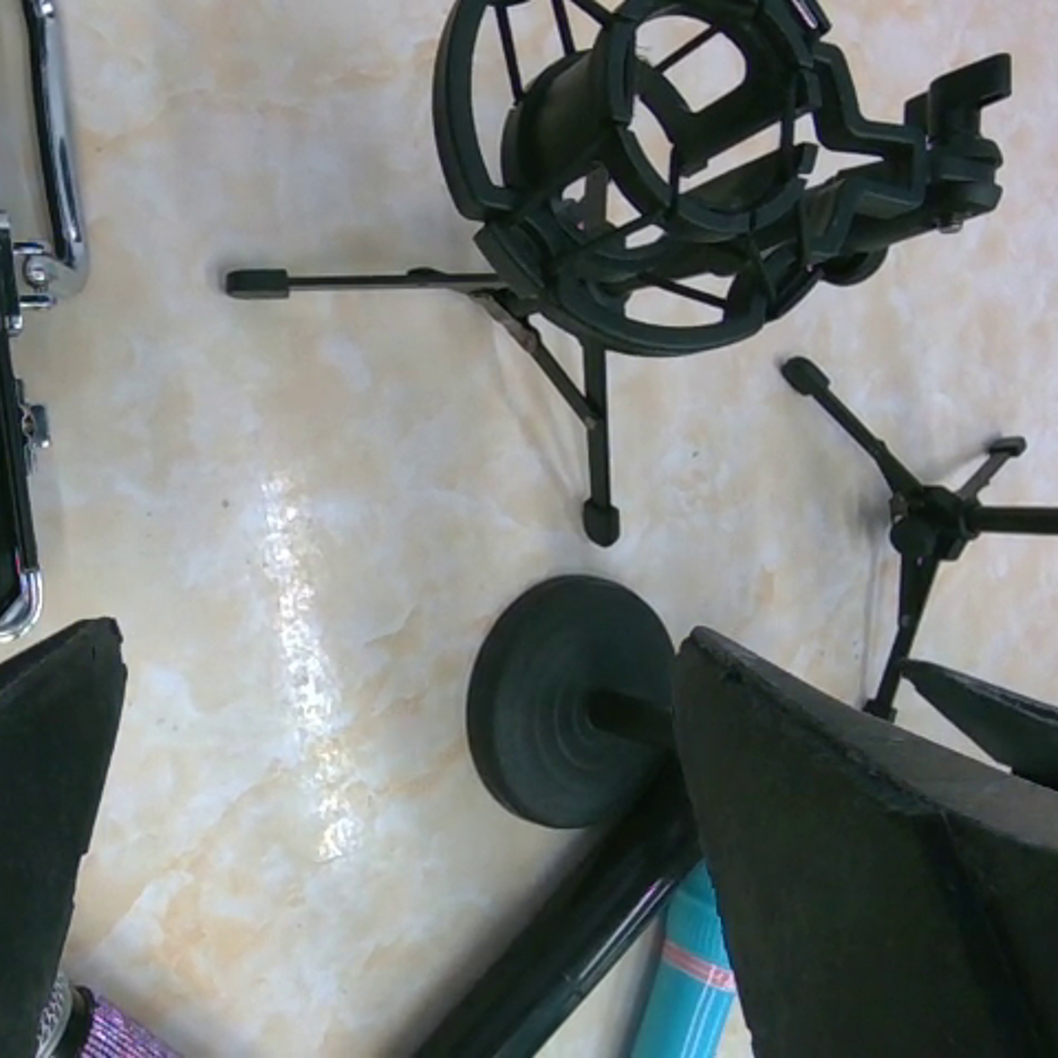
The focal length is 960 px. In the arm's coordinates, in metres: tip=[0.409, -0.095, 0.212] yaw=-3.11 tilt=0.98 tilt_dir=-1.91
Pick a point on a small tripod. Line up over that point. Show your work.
Small tripod: pixel (940, 516)
Where the gripper would land: (107, 593)
Offset right in the picture ≈ 0.416 m
Offset up in the picture ≈ 0.033 m
Picture right, in the arm's axes = (cos(yaw), sin(yaw)) = (cos(-3.11), sin(-3.11)) = (-1.000, -0.032)
Picture up, in the arm's axes = (-sin(yaw), cos(yaw)) = (0.032, -1.000)
Move = offset right * picture right + offset up * picture up = 0.416 * (-1.000, -0.032) + 0.033 * (0.032, -1.000) = (-0.415, -0.046) m
Goal = tip + move = (0.409, -0.095) + (-0.415, -0.046) = (-0.006, -0.141) m
Length of the move = sqrt((-0.415)^2 + (-0.046)^2) = 0.418 m
Lined up before the move (within 0.02 m)? 0.418 >= 0.02, so no
